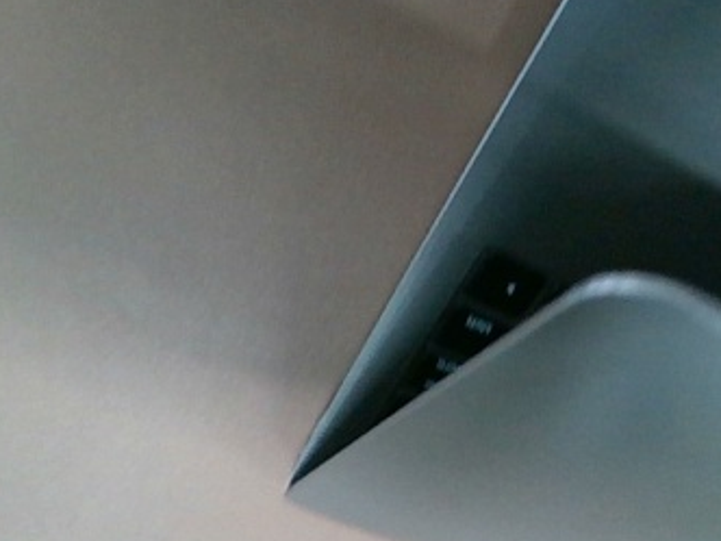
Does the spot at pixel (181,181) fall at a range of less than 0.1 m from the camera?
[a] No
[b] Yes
a
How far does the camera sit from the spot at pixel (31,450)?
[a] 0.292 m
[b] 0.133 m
a
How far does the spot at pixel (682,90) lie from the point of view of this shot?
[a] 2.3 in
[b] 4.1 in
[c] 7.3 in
c
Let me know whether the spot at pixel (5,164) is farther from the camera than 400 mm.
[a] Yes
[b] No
b
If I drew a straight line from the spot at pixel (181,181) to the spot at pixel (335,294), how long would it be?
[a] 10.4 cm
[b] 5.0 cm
b
